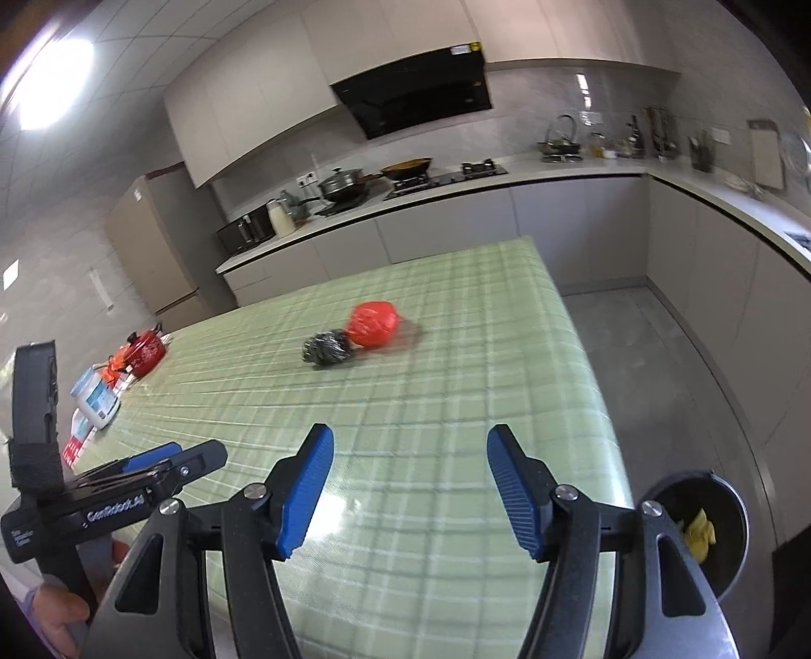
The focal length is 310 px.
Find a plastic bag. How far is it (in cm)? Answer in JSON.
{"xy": [373, 323], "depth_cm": 41.0}
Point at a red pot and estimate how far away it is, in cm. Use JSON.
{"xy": [147, 351], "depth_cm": 73.3}
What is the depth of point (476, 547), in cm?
19.6
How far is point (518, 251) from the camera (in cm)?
54.3
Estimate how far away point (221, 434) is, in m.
0.390
